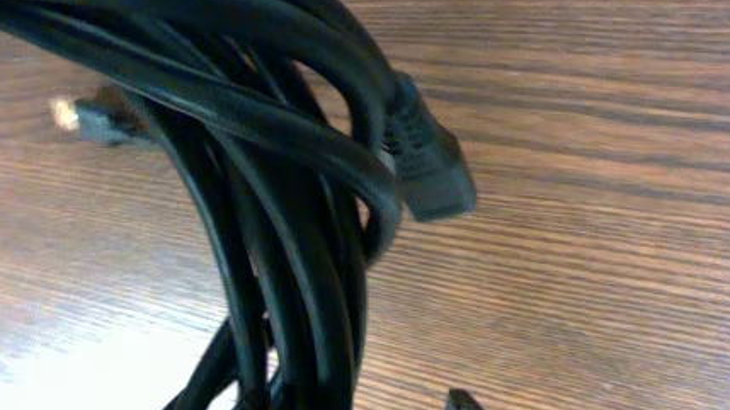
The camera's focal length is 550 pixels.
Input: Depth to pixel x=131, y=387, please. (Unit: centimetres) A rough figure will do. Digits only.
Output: 22
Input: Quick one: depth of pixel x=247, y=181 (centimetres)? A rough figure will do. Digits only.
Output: 8
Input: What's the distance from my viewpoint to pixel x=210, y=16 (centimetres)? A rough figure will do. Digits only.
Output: 7
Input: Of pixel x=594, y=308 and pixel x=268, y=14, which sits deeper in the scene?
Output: pixel x=594, y=308
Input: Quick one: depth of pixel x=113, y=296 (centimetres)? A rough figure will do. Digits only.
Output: 22
